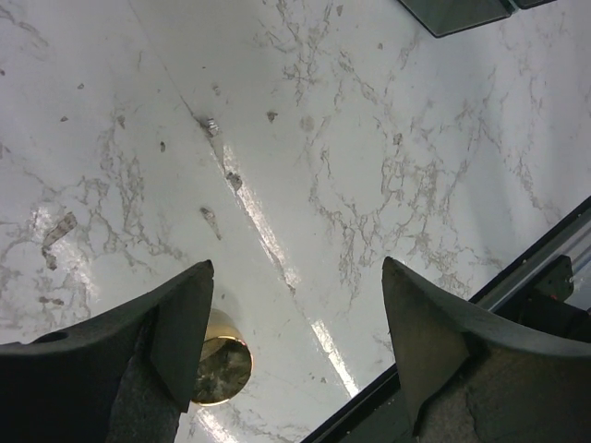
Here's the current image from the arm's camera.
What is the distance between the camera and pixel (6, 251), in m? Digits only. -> 0.226
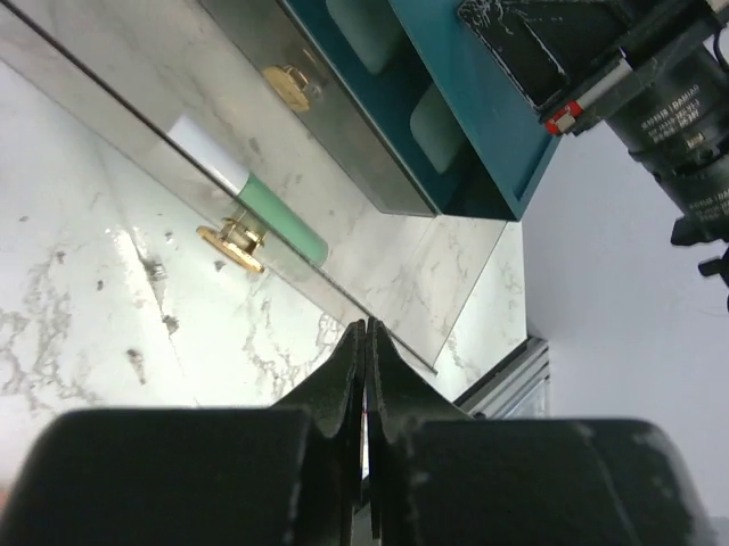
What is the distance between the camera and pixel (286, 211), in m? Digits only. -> 0.258
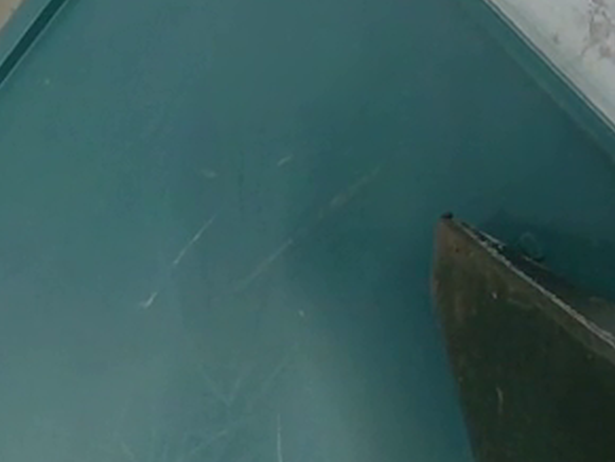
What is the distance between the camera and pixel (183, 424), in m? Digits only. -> 0.193
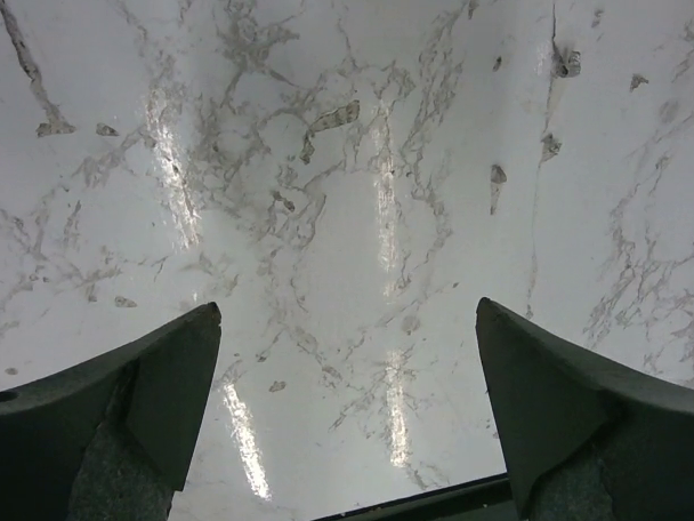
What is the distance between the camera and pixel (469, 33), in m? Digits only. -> 0.215
